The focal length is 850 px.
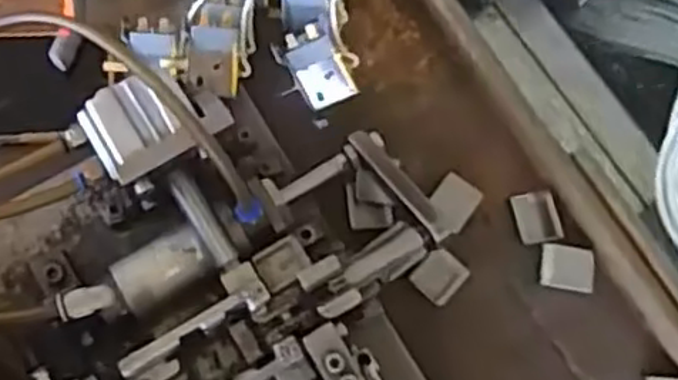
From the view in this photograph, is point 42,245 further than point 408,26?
No

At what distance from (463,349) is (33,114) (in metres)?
0.31

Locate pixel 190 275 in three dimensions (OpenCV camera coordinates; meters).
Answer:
(-0.086, 0.049, 0.489)

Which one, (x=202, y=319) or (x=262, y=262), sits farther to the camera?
(x=262, y=262)

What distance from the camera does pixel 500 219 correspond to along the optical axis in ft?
1.85

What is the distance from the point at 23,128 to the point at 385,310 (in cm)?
25.6

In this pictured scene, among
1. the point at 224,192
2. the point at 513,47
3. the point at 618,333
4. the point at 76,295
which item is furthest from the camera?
the point at 513,47

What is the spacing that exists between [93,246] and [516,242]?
0.27 metres

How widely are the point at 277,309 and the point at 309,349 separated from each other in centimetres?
3.9

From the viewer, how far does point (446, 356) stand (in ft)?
1.77

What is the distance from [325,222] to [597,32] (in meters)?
0.28

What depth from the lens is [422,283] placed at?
545mm

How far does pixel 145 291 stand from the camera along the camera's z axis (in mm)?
488

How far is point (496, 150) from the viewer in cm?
57.5

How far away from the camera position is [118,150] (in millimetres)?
466

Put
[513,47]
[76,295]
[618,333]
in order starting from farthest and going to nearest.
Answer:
1. [513,47]
2. [618,333]
3. [76,295]

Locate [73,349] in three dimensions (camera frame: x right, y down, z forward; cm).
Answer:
(-15.4, 9.3, 48.7)

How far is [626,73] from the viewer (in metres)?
0.68

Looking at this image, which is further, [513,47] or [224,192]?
[513,47]

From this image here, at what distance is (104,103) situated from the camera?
46.6 cm

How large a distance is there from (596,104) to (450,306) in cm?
19.0

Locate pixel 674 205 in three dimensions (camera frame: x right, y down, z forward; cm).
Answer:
(13.0, 0.5, 35.7)

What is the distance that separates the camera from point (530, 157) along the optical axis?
1.868 ft
